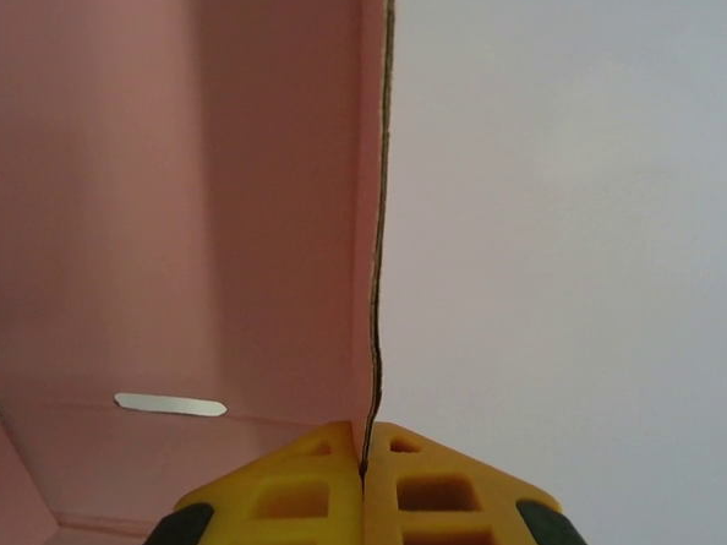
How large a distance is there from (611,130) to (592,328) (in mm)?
179

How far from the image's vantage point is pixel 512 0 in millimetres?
356

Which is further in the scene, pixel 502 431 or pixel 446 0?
pixel 502 431

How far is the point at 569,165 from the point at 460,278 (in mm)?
136

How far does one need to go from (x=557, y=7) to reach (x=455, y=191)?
0.16m

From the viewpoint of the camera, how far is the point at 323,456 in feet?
0.26

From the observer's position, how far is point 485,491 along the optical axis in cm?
6.7

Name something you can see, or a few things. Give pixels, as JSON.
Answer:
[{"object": "paper box", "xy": [187, 195]}]

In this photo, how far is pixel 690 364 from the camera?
43.2 centimetres

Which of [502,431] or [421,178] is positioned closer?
[421,178]

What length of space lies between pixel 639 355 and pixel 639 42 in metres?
0.27

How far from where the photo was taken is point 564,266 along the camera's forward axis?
0.43 meters

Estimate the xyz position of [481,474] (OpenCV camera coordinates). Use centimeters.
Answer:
(1.8, 3.0, 7.1)

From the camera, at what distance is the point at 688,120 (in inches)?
14.17

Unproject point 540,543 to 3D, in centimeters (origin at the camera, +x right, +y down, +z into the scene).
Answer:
(2.1, 3.2, 5.6)

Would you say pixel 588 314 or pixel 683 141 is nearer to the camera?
pixel 683 141

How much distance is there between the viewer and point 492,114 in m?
0.39

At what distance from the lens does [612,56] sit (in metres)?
0.36
